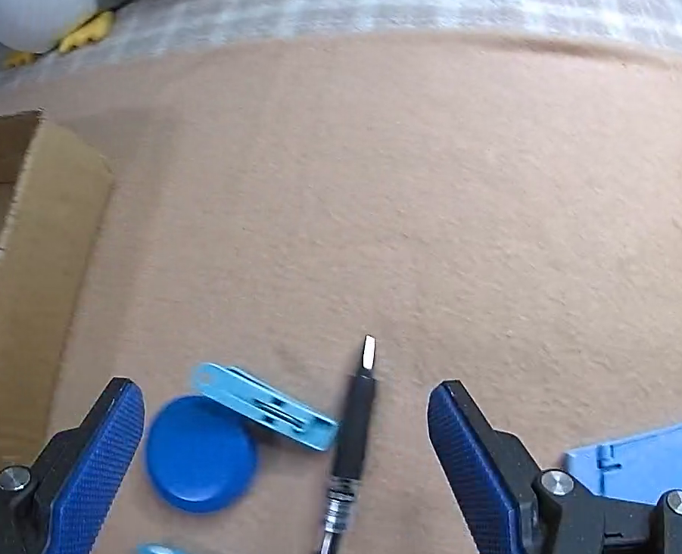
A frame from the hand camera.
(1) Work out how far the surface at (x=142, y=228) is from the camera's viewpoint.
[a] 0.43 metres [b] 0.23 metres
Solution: [b]
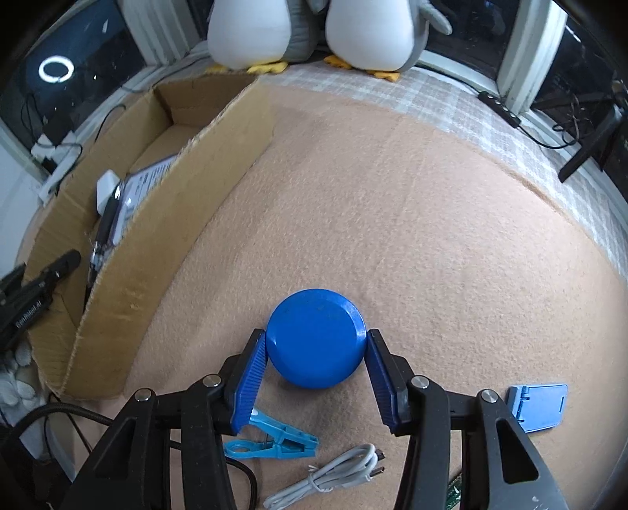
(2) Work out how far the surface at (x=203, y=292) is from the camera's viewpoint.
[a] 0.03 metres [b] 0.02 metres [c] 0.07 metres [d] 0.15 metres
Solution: [d]
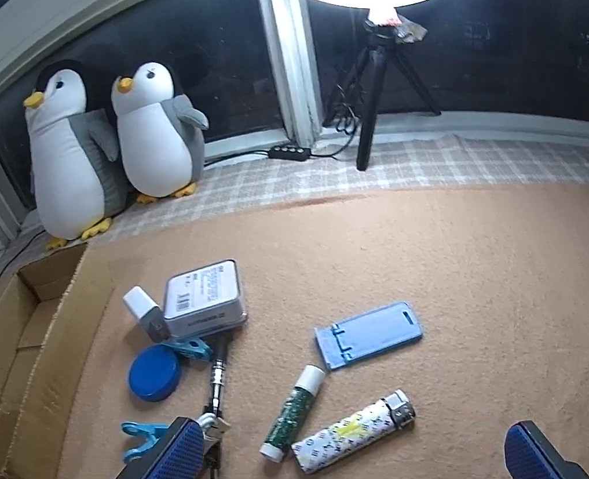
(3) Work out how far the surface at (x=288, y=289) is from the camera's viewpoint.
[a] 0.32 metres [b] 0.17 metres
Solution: [a]
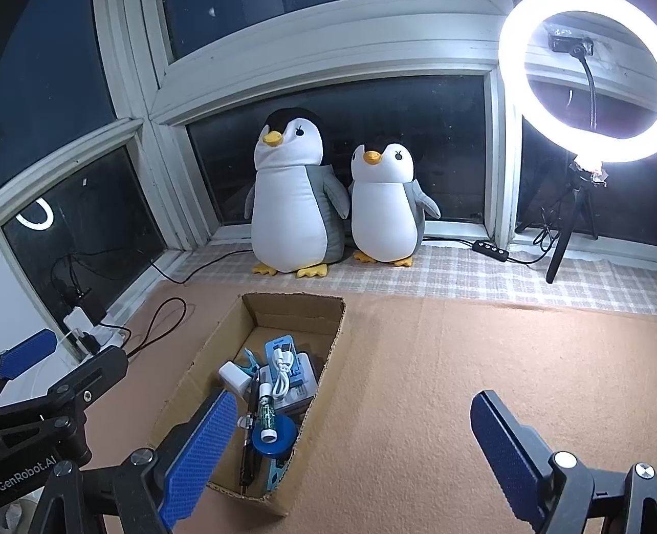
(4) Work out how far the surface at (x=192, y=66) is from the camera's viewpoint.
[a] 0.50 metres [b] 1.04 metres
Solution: [a]
